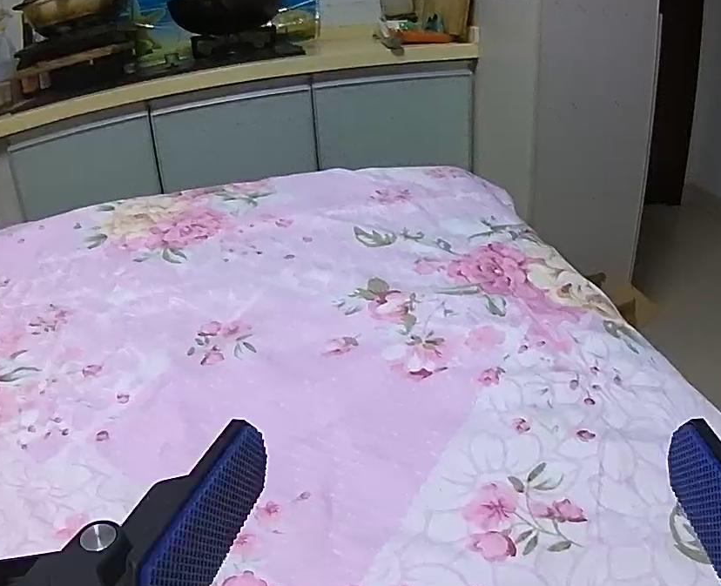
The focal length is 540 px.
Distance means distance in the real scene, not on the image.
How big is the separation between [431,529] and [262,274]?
260mm

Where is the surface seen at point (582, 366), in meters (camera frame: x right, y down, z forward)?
(0.125, 0.042, 0.285)

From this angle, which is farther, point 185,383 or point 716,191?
point 716,191

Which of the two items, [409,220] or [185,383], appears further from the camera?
[409,220]

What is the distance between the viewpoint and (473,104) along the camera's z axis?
121.0cm

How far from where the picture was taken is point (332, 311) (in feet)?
1.19

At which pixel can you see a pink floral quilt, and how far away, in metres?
(253, 333), 0.353 metres

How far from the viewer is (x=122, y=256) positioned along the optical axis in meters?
0.47

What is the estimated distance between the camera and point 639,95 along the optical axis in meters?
0.99

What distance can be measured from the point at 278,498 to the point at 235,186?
1.398 ft

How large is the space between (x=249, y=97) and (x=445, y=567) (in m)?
1.08

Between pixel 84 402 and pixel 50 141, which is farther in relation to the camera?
pixel 50 141

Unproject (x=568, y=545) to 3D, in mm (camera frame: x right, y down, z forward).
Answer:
(80, 103, 188)

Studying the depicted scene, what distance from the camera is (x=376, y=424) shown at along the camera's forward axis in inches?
10.65

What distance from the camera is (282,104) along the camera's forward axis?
1.12 m

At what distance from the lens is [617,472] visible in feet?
0.71

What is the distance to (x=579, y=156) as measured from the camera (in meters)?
1.03

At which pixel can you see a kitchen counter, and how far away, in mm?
(253, 76), 1084 mm

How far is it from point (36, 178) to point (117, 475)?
107.7 centimetres
